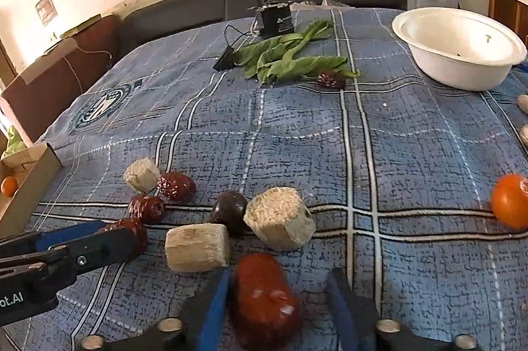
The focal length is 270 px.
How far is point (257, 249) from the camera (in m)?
0.148
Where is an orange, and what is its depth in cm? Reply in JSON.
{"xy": [505, 201], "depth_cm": 11.3}
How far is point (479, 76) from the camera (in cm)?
17.4
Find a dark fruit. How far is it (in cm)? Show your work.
Location: (230, 207)
Edge pixels: (226, 191), (230, 235)
Apparent span = √((230 - 226)² + (235 - 191)²) = 44 px
Real span ≈ 2.5 cm
Depth = focal length · real span / apparent span = 270 · 2.5 / 44 = 15.3 cm
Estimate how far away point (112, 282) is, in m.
0.151
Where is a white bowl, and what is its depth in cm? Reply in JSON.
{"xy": [464, 49], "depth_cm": 22.4}
